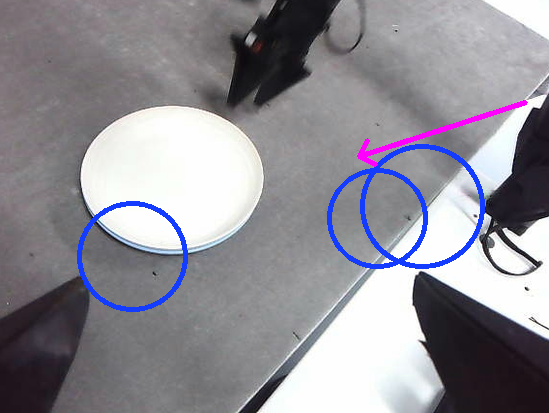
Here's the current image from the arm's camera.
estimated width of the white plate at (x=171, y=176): 20.7 cm.
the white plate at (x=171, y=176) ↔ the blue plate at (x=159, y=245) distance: 9.1 cm.
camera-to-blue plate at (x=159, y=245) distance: 46.4 cm.
